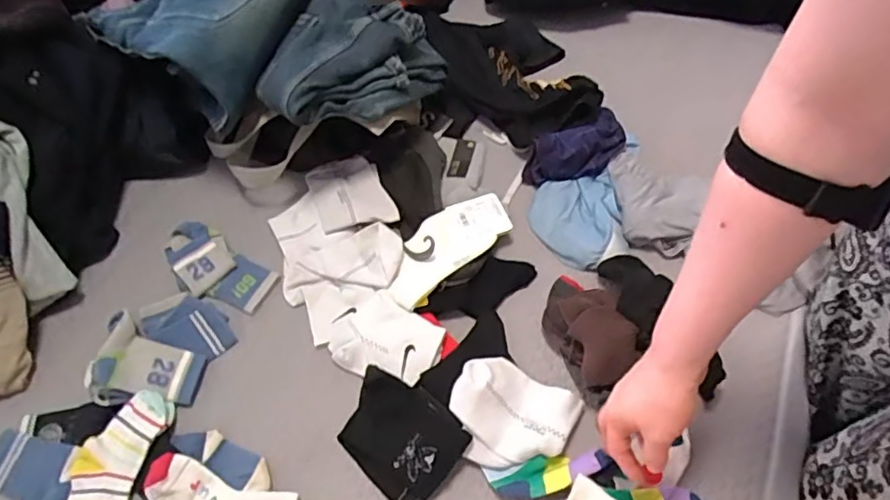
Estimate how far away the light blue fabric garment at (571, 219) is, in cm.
78.2
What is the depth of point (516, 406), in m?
0.616
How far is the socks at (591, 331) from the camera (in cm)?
67.1
